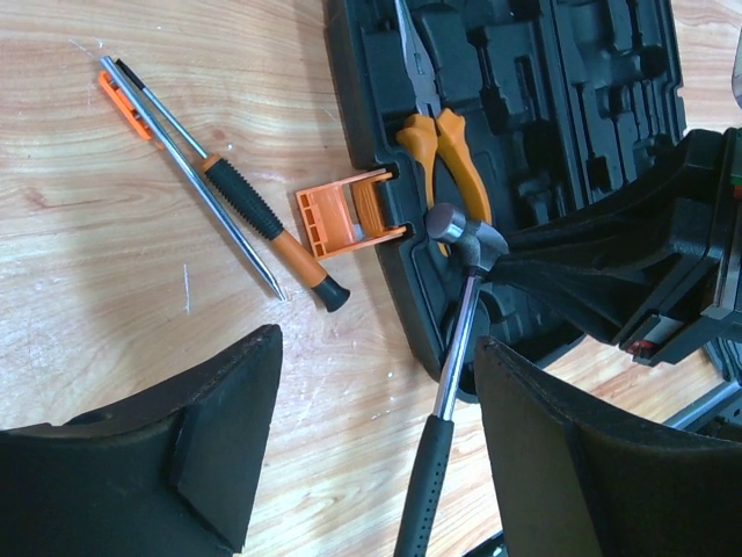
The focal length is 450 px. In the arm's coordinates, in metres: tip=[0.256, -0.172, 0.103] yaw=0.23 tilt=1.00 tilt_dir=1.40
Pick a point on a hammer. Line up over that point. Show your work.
Hammer: pixel (478, 244)
Going straight down, the gripper lands at: (282, 319)
Gap right in the image ≈ 0.092 m
Gap up in the image ≈ 0.041 m
Image right, in the arm's axes = (cos(yaw), sin(yaw)) = (cos(0.23), sin(0.23)) = (0.974, 0.228)
Image up, in the arm's axes = (-sin(yaw), cos(yaw)) = (-0.228, 0.974)
Move = gap right × image right + gap up × image up = 0.092 × (0.974, 0.228) + 0.041 × (-0.228, 0.974) = (0.080, 0.061) m
Target = tip + move = (0.256, -0.172) + (0.080, 0.061) = (0.336, -0.111) m
Length of the move = √(0.080² + 0.061²) = 0.101 m
Lined up to begin with (within 0.02 m)? 0.101 ≥ 0.02, so no
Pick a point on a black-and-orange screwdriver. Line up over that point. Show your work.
Black-and-orange screwdriver: pixel (223, 174)
Going straight down, the gripper lands at: (282, 319)
Gap right in the image ≈ -0.034 m
Gap up in the image ≈ 0.066 m
Image right, in the arm's axes = (cos(yaw), sin(yaw)) = (cos(0.23), sin(0.23)) = (0.974, 0.228)
Image up, in the arm's axes = (-sin(yaw), cos(yaw)) = (-0.228, 0.974)
Move = gap right × image right + gap up × image up = -0.034 × (0.974, 0.228) + 0.066 × (-0.228, 0.974) = (-0.048, 0.057) m
Target = tip + move = (0.256, -0.172) + (-0.048, 0.057) = (0.208, -0.115) m
Length of the move = √((-0.048)² + 0.057²) = 0.075 m
Lined up to begin with (within 0.02 m)? 0.075 ≥ 0.02, so no
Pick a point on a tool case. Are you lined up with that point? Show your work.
Tool case: pixel (562, 86)
Going straight down, the gripper lands at: (282, 319)
Gap right in the image ≈ 0.169 m
Gap up in the image ≈ 0.149 m
Image right, in the arm's axes = (cos(yaw), sin(yaw)) = (cos(0.23), sin(0.23)) = (0.974, 0.228)
Image up, in the arm's axes = (-sin(yaw), cos(yaw)) = (-0.228, 0.974)
Move = gap right × image right + gap up × image up = 0.169 × (0.974, 0.228) + 0.149 × (-0.228, 0.974) = (0.131, 0.184) m
Target = tip + move = (0.256, -0.172) + (0.131, 0.184) = (0.387, 0.012) m
Length of the move = √(0.131² + 0.184²) = 0.226 m
Lined up (within 0.02 m)? 0.226 ≥ 0.02, so no
